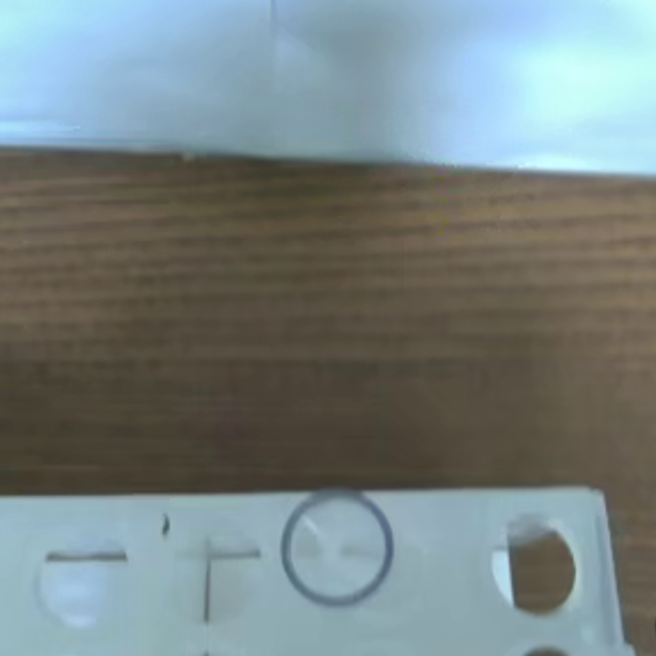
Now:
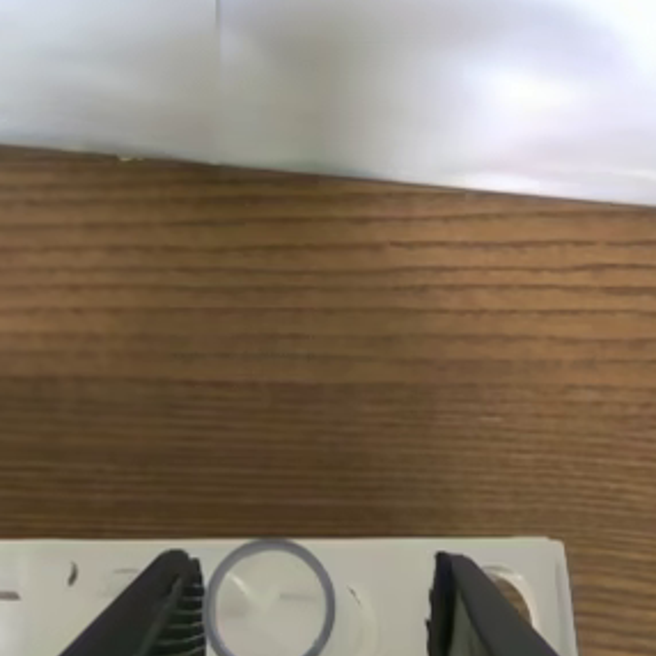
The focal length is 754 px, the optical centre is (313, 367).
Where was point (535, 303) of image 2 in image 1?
[583, 279]
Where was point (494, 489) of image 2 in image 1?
[546, 457]
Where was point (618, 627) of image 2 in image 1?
out of view
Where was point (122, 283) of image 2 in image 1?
[191, 273]
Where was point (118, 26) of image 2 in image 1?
[181, 36]
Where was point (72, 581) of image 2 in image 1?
[165, 531]
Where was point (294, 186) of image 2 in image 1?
[348, 176]
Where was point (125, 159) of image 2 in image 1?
[189, 157]
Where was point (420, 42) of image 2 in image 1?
[464, 34]
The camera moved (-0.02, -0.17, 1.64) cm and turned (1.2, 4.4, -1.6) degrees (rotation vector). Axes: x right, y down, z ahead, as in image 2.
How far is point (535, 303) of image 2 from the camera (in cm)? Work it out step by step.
Match in image 1: (583, 279)
Lens distortion: small
With the camera's turn undone = (583, 279) rotated by (-1.2, -4.4, 1.6) degrees = (521, 303)
Disparity in x = 521 − 535 = -14 px
Pixels from centre = 521 − 313 = 208 px
Depth = (focal length × move right − pixels from centre × move ahead) ÷ disparity = (754 × (-0.02) − 208 × 1.64) ÷ (-14) = (-15.08 − 341.12) ÷ (-14) = -356.2 ÷ (-14) = 25.4 cm
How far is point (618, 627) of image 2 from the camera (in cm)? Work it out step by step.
Match in image 1: out of view, so can't triangulate
Depth by eye ≈ 22.2 cm
